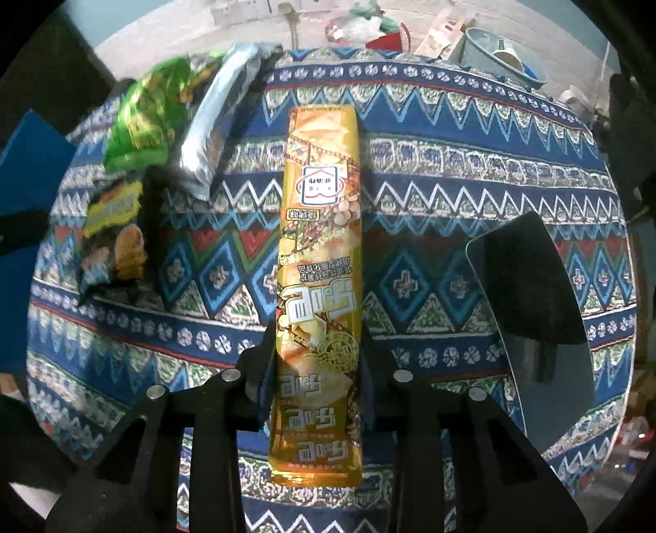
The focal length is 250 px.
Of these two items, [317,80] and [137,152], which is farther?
[317,80]

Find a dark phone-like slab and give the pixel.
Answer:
(529,279)

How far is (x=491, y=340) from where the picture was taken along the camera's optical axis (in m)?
0.120

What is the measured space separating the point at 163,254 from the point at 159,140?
0.081 metres

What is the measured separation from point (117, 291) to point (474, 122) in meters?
0.305

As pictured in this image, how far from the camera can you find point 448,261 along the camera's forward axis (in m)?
0.137

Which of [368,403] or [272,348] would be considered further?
[272,348]

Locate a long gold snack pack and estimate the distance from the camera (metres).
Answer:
(322,254), 0.108 metres

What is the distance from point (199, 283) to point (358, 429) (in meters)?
0.124

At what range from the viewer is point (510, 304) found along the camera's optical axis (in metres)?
0.116

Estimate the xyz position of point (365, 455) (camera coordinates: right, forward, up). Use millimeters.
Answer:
(26, 107, -103)

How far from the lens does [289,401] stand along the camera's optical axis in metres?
0.091

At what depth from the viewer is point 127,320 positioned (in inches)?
5.64

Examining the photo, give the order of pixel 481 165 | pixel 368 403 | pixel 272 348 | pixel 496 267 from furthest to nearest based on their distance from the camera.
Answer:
pixel 481 165 > pixel 496 267 > pixel 272 348 > pixel 368 403

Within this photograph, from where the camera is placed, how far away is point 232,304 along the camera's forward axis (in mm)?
143

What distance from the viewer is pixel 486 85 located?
0.139m

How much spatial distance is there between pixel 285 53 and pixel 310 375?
0.796 feet

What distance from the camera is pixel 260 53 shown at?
0.156m

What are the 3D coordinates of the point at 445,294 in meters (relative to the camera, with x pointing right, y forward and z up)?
(0.074, 0.132, -0.017)
